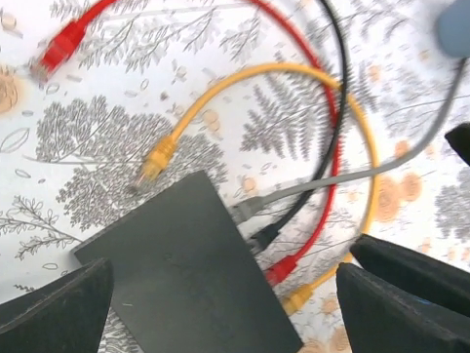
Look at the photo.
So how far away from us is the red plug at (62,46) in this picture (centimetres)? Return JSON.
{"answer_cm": 22.9}
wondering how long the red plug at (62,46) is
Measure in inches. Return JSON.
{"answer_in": 1.7}
